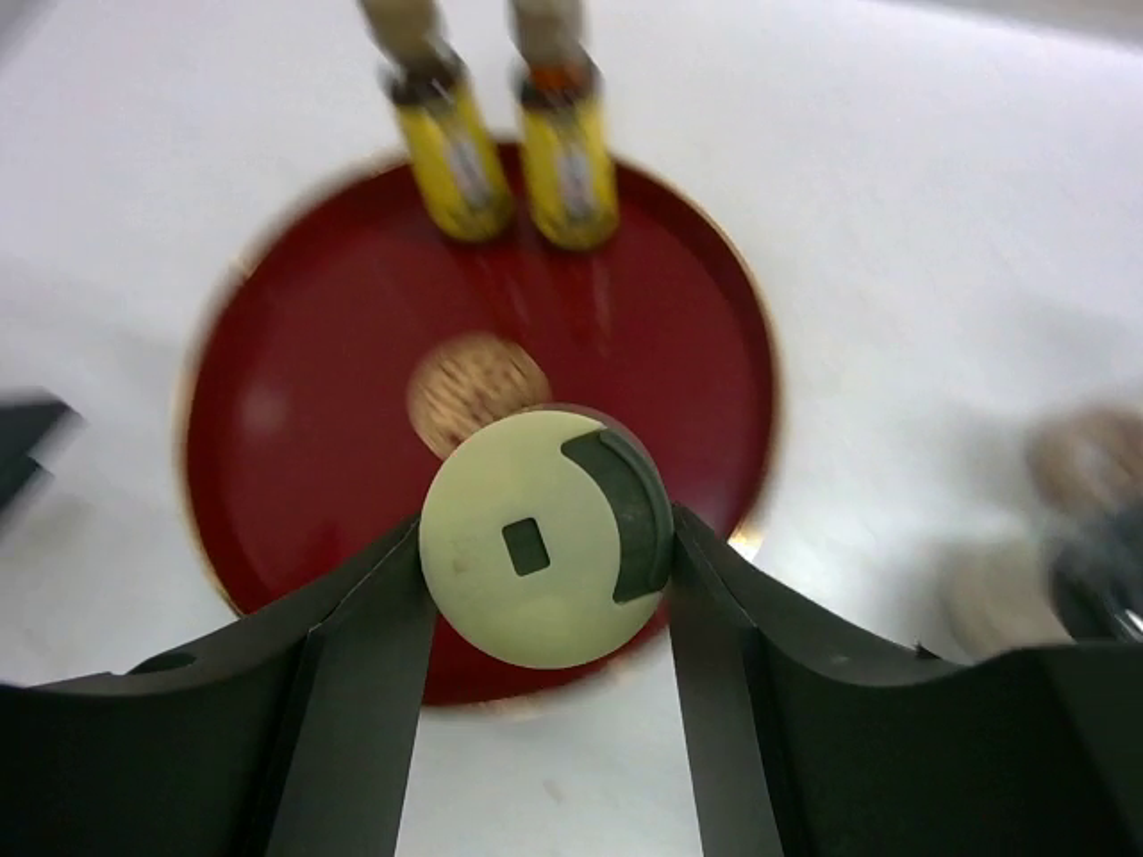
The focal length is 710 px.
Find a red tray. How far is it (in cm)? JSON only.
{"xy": [645, 331], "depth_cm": 37.1}
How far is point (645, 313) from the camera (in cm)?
37.5
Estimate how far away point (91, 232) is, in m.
0.428
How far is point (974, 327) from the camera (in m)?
0.360
